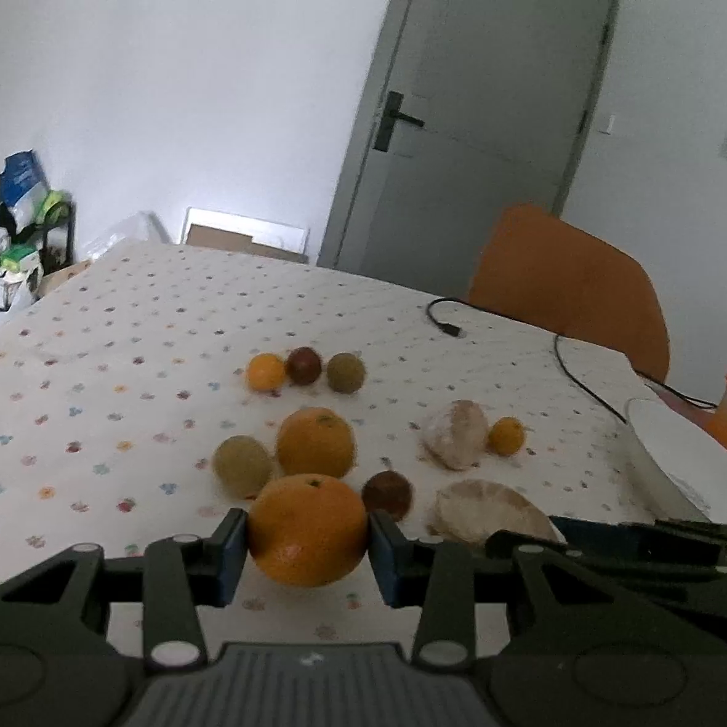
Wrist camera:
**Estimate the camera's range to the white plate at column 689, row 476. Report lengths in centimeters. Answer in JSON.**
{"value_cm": 32.8}

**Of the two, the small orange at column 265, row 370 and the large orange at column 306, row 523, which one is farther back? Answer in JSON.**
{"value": "small orange"}

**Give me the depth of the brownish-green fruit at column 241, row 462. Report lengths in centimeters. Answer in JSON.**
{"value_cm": 20.0}

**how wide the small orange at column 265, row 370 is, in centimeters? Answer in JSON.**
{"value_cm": 2.4}

